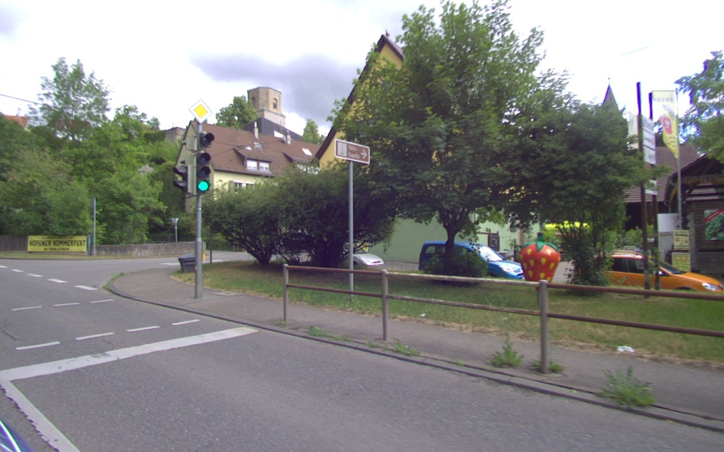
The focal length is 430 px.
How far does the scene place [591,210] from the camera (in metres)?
9.36

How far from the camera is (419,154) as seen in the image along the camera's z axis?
1101 cm

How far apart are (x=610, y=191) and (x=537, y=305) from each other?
2.62m

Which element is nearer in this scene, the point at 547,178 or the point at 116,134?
the point at 547,178

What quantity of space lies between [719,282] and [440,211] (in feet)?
27.5

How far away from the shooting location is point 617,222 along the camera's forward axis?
357 inches

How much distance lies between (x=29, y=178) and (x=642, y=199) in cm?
3382

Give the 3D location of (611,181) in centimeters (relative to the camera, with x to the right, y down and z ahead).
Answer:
(475, -82, 829)

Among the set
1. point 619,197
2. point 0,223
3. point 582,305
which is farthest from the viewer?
point 0,223

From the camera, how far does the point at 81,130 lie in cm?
4576

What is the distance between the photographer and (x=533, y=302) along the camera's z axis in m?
8.58

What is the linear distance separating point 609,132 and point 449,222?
168 inches

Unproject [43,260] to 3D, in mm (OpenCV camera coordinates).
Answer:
(-19141, 2005, 25186)

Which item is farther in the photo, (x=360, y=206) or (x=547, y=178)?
(x=360, y=206)

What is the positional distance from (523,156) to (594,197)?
178cm

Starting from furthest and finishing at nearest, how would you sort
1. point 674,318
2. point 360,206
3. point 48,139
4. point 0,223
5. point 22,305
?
1. point 48,139
2. point 0,223
3. point 360,206
4. point 22,305
5. point 674,318

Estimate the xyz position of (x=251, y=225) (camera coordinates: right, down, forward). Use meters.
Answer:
(-4.25, -0.03, 16.32)

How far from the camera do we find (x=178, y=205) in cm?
4542

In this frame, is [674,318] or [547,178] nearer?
[674,318]

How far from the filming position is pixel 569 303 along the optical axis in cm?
832

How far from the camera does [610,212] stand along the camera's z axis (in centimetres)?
914

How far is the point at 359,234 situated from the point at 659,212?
8501 mm

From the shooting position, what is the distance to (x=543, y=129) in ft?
30.7
